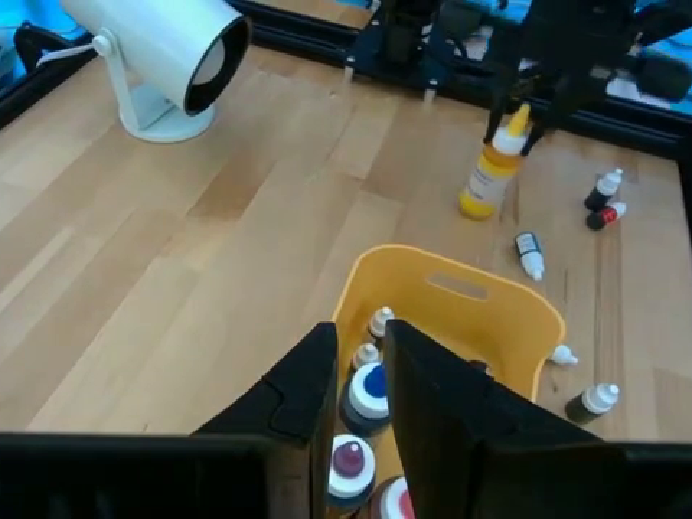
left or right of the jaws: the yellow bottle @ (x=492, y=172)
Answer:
Right.
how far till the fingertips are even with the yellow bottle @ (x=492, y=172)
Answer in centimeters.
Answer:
32.8 cm.
